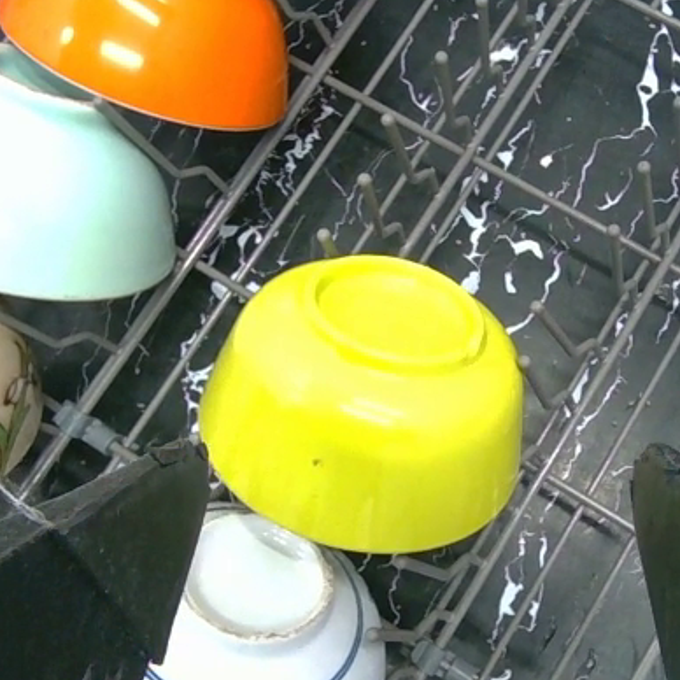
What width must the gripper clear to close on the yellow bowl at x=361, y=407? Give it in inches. Around 4.0 in across.
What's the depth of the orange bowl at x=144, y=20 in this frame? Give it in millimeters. 278 mm from the camera.
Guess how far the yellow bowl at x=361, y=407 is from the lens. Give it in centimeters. 21.7 cm, roughly.
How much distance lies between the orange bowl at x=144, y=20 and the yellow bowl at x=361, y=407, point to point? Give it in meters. I get 0.176 m.
